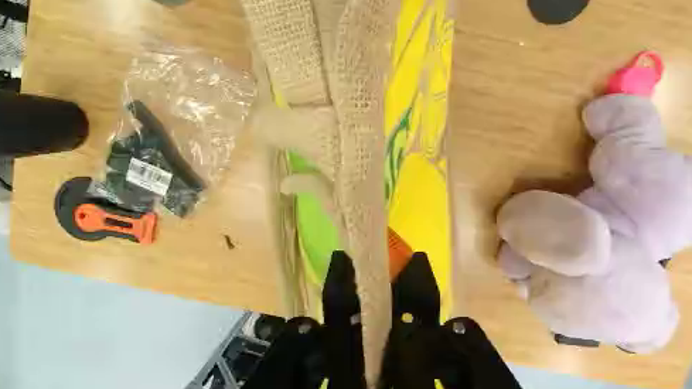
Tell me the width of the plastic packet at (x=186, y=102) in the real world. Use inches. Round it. Just about 6 in.
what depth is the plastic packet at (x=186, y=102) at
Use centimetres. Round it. 46 cm, roughly.
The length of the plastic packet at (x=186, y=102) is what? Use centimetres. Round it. I make the plastic packet at (x=186, y=102) about 22 cm.
